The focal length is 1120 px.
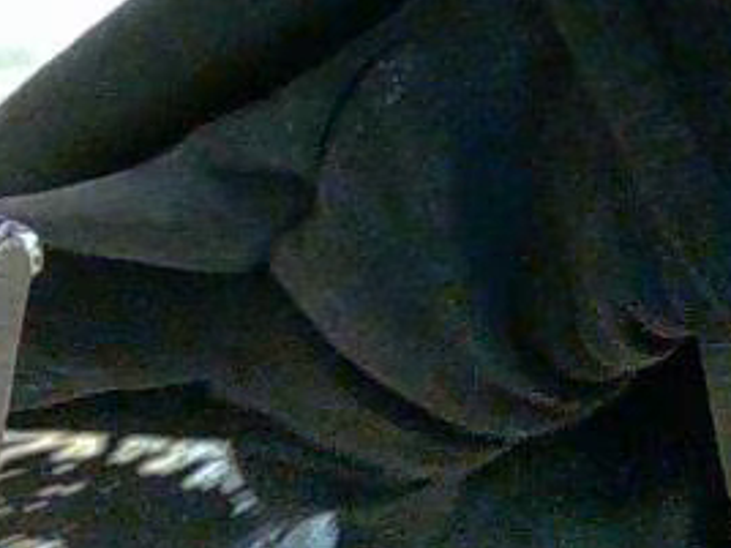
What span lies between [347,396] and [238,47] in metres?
0.039

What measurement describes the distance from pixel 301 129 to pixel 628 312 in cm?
3.6

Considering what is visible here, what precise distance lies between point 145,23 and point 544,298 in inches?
2.00

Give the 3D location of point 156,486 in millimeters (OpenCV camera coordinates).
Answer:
(-30, 30, 163)

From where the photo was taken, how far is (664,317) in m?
0.098

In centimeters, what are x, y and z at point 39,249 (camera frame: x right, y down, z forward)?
(-3.4, -0.3, 11.3)

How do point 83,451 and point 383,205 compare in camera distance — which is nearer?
point 383,205

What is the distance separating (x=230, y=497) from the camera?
0.530 ft

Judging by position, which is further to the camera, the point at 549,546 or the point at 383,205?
the point at 549,546

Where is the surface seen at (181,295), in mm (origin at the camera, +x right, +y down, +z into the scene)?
(-21, 2, 124)

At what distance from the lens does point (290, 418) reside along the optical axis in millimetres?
126

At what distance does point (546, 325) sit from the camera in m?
0.106

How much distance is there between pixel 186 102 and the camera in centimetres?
11.7

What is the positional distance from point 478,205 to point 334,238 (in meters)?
0.015

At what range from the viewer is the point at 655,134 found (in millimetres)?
91

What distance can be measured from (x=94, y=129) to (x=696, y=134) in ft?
0.216

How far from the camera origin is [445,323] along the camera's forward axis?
10.7cm

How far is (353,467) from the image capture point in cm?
14.2

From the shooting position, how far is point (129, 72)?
118mm
